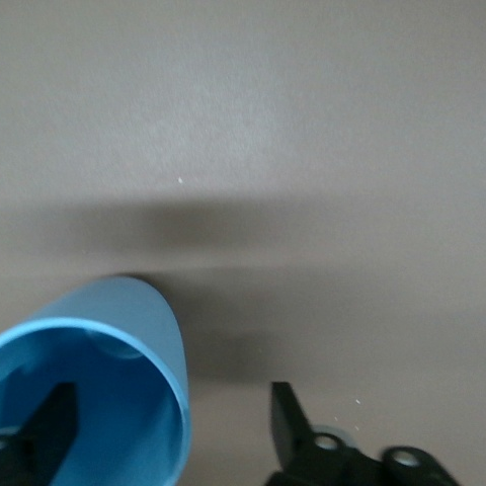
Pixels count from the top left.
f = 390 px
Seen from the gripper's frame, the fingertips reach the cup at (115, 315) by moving 2.2cm to the left, 3.7cm up and 0.8cm back.
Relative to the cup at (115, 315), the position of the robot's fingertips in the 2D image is lower.
